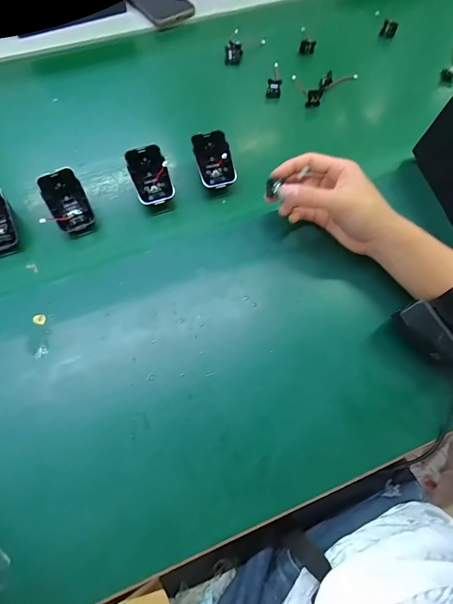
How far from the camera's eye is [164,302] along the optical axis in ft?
1.200

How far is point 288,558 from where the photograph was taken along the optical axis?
0.370 m

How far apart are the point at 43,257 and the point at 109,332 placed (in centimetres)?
12.8

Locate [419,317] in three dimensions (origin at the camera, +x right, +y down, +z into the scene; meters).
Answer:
(0.191, 0.015, 0.329)

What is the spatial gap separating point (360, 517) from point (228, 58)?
670 mm

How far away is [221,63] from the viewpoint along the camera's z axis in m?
0.536

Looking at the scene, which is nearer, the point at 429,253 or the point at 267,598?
the point at 429,253

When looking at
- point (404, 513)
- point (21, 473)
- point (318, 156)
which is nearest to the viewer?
point (21, 473)

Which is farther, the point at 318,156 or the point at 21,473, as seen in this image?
the point at 318,156

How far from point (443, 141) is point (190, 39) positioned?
1.394ft

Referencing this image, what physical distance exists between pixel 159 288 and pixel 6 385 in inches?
7.04

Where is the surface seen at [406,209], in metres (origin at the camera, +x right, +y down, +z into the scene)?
(0.257, -0.132, 0.476)

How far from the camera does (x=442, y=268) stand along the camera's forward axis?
1.044 feet

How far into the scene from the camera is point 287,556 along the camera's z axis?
14.64 inches

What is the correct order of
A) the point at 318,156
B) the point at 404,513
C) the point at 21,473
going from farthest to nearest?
1. the point at 404,513
2. the point at 318,156
3. the point at 21,473

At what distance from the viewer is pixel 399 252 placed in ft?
1.101

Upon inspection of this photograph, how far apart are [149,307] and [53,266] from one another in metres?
0.126

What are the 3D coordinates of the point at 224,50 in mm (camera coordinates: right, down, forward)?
(-4, -400, 532)

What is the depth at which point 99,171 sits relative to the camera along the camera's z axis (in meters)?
0.442

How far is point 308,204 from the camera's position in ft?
1.153

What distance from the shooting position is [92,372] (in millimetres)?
337

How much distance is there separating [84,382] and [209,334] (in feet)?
0.440

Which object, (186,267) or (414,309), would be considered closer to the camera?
(414,309)
